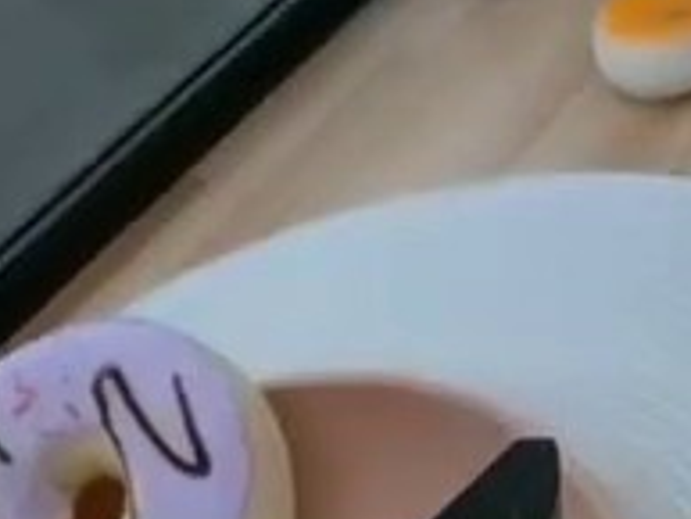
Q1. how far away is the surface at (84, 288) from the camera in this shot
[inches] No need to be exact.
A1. Approx. 16 inches.

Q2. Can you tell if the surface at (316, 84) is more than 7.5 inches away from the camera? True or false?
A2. True.

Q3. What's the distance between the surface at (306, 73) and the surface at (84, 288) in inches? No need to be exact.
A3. Approx. 4 inches.

